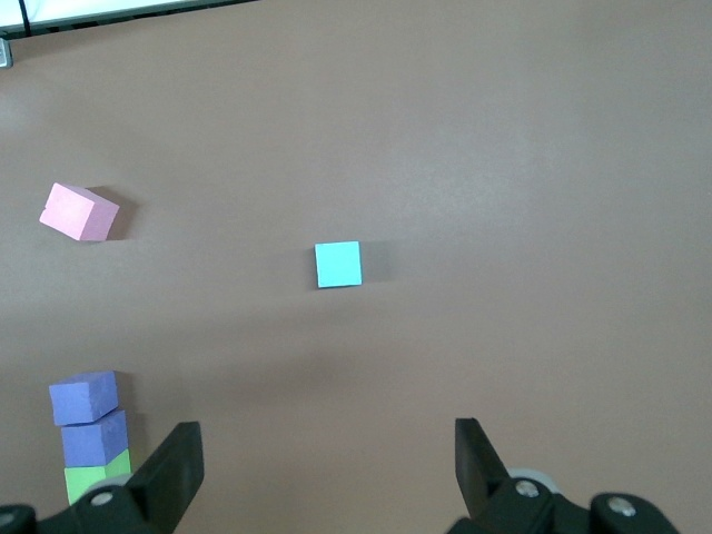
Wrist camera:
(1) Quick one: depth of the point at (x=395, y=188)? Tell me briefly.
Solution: It's roughly 0.633 meters from the lens.
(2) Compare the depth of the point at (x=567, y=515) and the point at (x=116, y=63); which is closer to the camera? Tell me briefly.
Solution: The point at (x=567, y=515) is in front.
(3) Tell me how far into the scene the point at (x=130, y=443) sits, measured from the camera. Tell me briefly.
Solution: 0.675 meters from the camera.
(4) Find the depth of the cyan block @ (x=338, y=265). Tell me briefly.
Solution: 0.580 meters, roughly.
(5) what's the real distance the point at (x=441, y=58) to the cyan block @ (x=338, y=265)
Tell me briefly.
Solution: I get 0.336 meters.
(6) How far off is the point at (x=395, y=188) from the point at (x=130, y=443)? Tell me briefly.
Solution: Around 0.574 meters.
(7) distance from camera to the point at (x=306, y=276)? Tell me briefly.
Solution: Estimated at 0.646 meters.
